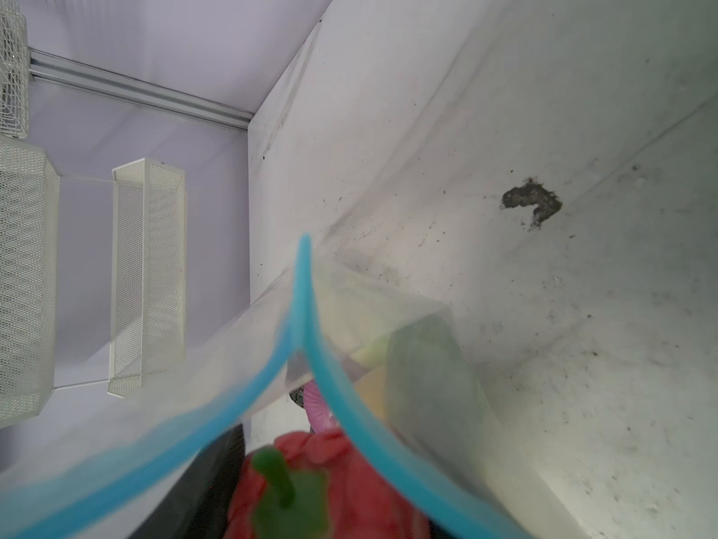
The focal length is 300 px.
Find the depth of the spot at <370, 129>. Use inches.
11.7 in.
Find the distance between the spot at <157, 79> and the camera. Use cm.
50.6 cm.
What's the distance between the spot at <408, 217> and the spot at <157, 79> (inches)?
22.0 in.
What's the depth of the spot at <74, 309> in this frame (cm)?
44.7 cm.
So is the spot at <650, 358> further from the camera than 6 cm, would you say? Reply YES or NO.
YES.
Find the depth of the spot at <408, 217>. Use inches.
10.2 in.
